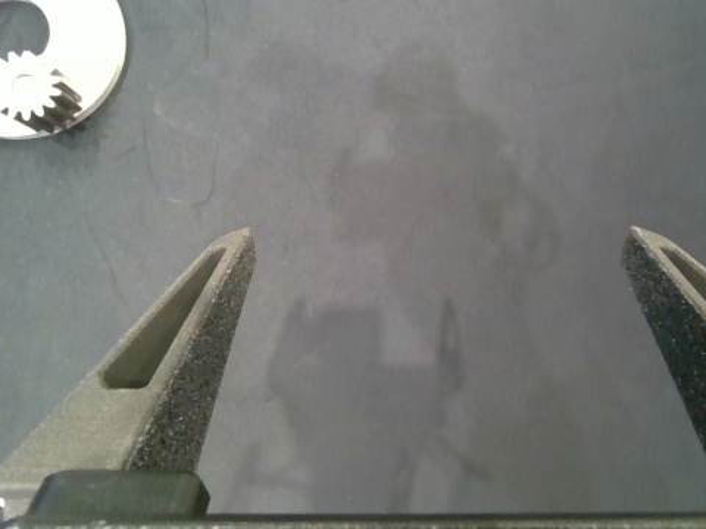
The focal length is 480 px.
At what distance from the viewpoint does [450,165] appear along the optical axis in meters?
0.342

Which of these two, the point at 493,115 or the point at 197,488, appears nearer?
the point at 197,488

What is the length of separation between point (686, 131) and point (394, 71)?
0.232 meters

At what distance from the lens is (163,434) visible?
0.256ft

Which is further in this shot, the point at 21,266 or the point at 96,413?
the point at 21,266

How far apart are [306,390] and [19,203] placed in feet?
0.738

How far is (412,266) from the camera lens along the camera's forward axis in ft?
1.106

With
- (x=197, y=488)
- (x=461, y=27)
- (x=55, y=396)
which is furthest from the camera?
(x=461, y=27)

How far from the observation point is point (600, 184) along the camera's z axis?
1.132 ft

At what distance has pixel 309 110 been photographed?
1.120 ft

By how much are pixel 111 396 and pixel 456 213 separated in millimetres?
292

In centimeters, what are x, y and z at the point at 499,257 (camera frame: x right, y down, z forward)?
(10.7, -0.5, 33.9)

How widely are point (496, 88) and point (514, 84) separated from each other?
0.56 inches

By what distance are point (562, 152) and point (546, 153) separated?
1.3 centimetres

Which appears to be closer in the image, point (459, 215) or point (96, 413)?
point (96, 413)

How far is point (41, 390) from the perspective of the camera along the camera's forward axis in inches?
12.78

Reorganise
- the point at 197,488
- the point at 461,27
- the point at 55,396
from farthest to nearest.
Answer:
the point at 461,27 → the point at 55,396 → the point at 197,488

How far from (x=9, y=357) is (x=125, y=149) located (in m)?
0.154

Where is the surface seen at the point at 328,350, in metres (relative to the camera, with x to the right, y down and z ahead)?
(-0.016, 0.059, 0.332)

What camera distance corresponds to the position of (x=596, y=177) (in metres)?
0.345

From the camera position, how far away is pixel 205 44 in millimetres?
342

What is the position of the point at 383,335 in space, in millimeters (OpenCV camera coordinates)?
(22, 50, 334)

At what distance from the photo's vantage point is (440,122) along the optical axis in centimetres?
34.4
